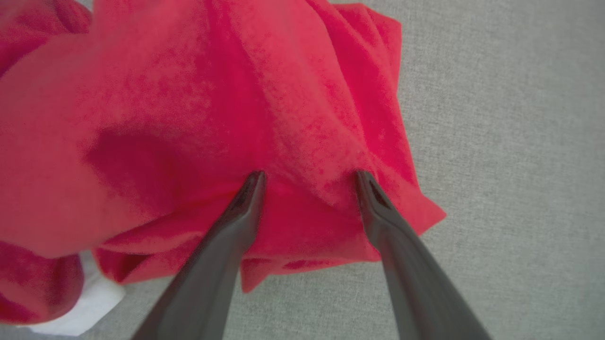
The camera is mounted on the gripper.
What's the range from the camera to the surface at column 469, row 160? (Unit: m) 0.140
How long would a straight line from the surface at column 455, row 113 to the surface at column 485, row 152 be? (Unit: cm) 3.1
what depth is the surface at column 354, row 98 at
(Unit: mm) 127
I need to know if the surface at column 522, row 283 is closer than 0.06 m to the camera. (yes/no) No
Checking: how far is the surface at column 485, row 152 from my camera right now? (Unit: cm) 14.0
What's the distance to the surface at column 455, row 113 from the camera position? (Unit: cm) 14.0
